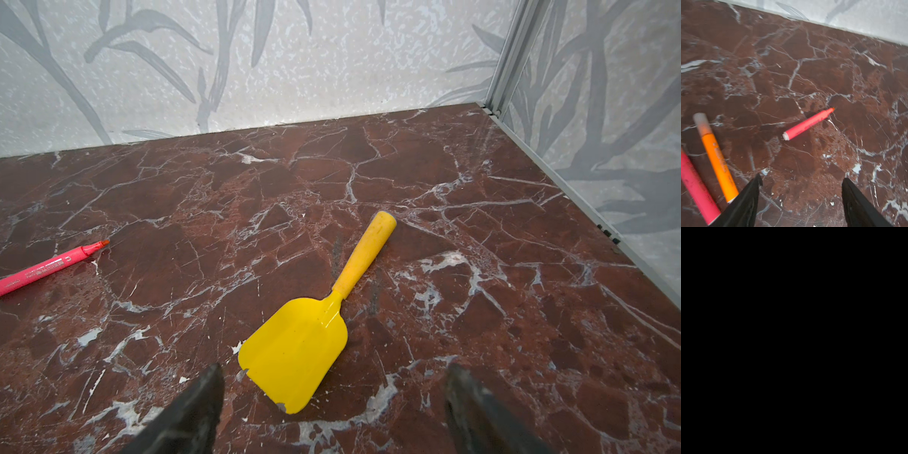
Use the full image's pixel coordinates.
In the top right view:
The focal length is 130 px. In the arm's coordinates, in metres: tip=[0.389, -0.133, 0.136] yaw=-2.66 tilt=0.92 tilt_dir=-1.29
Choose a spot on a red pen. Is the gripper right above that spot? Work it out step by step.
Red pen: at (808, 124)
Where the gripper would land: (779, 180)
Offset right in the image ~ 0.047 m
Offset up in the image ~ 0.088 m
Image right, in the arm's axes = (cos(yaw), sin(yaw)) = (cos(-2.66), sin(-2.66)) = (-0.886, -0.463)
Image up, in the arm's axes = (-sin(yaw), cos(yaw)) = (0.463, -0.886)
Move = offset right * image right + offset up * image up = 0.047 * (-0.886, -0.463) + 0.088 * (0.463, -0.886) = (-0.001, -0.100) m
Goal = tip + move = (0.389, -0.133) + (-0.001, -0.100) = (0.388, -0.233) m
Length of the move = sqrt((-0.001)**2 + (-0.100)**2) = 0.100 m
Lined up (within 0.02 m)? 0.100 >= 0.02, so no
